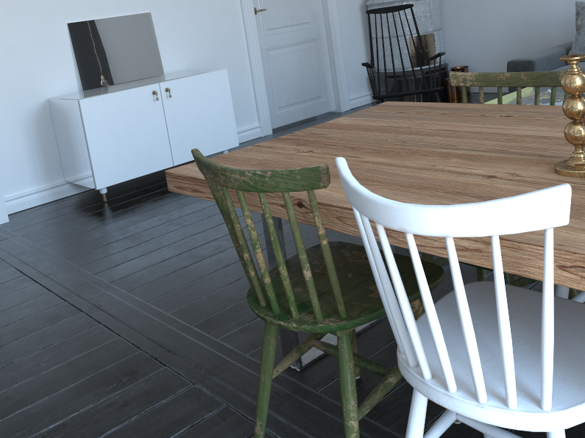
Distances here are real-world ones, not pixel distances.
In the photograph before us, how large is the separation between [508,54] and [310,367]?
190 inches

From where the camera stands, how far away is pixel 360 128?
2.11m

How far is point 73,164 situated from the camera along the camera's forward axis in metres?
4.48

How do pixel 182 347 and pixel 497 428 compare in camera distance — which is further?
pixel 182 347

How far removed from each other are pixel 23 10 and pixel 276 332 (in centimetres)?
358

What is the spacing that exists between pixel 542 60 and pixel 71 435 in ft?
13.7

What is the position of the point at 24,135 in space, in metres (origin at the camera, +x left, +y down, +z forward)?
(1.88, -0.58, 4.46)

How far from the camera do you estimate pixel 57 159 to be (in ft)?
15.3

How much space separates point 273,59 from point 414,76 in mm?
1444

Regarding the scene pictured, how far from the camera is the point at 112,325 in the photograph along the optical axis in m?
2.65

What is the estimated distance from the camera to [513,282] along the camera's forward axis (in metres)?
1.95

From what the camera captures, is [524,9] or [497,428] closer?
[497,428]

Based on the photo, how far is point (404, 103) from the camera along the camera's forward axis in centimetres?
240

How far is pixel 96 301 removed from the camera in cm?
288

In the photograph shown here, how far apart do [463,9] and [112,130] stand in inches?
150

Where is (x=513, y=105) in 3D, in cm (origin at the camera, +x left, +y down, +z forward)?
(-72, -37, 210)

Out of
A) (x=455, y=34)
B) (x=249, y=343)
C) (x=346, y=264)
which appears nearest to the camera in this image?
(x=346, y=264)

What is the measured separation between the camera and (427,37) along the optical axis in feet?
20.2

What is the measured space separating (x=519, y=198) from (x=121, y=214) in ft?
11.4

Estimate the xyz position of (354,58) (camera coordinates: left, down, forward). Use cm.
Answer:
(-64, -164, 650)

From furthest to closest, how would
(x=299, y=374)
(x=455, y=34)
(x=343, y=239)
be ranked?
(x=455, y=34) → (x=343, y=239) → (x=299, y=374)

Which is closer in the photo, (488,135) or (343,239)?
(488,135)

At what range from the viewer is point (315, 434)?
185cm
